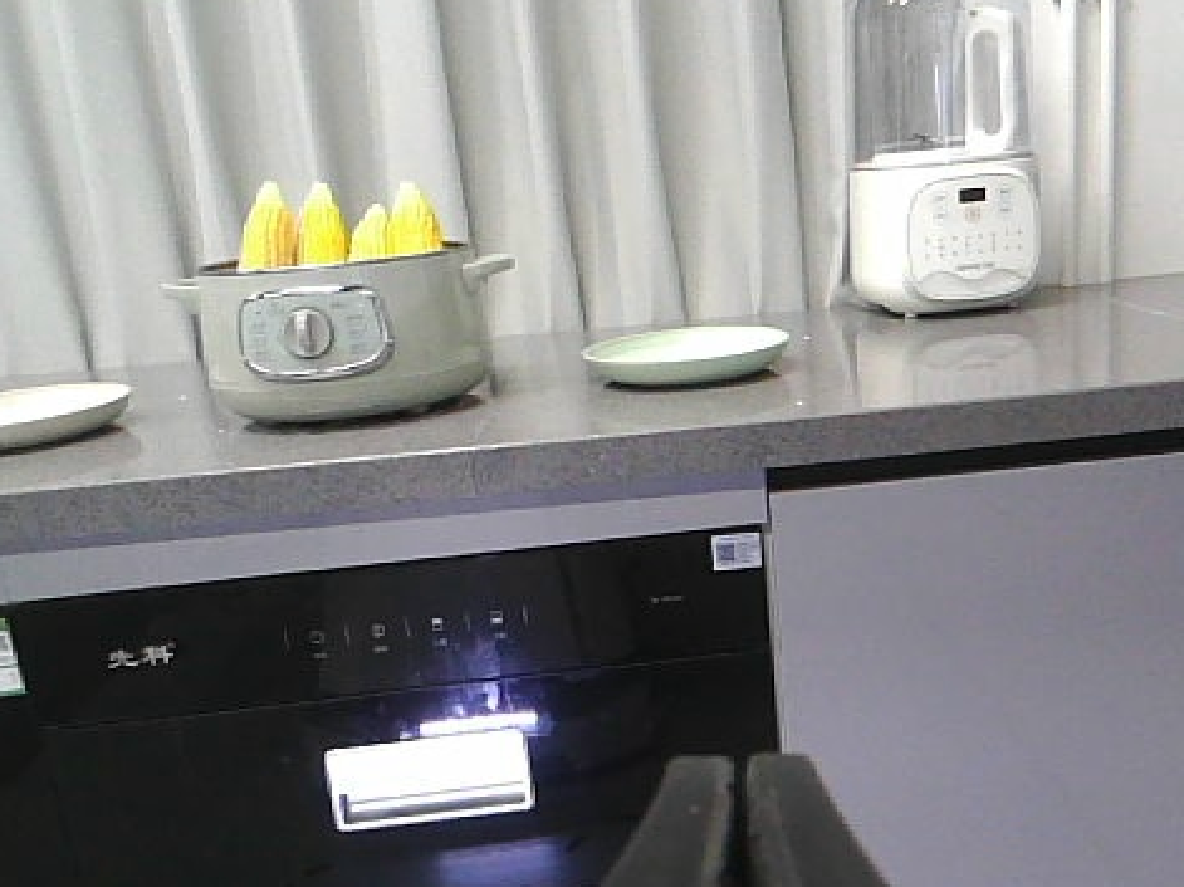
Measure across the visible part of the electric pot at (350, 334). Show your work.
True size ≈ 23.7 cm
Endpoints: (202, 348), (483, 322)
Size in the image = √((483 − 202)² + (348 − 322)²) = 282 px
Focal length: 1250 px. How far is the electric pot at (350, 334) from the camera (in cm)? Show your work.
Distance from the camera = focal length × true size ÷ size in the image = 1250 × 23.7 ÷ 282 = 105.1 cm
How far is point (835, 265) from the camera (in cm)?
158.9
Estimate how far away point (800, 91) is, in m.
1.535
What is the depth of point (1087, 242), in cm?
160.3
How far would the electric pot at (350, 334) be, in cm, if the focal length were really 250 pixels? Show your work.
Distance from the camera = focal length × true size ÷ size in the image = 250 × 23.7 ÷ 282 = 21.0 cm
